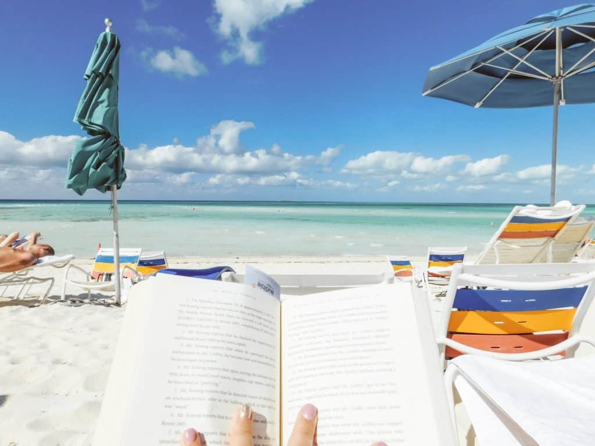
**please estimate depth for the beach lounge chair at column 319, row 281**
166 cm

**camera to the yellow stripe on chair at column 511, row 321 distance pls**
181 cm

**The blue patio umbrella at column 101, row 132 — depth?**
384 cm

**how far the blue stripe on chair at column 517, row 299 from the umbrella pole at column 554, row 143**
289 cm

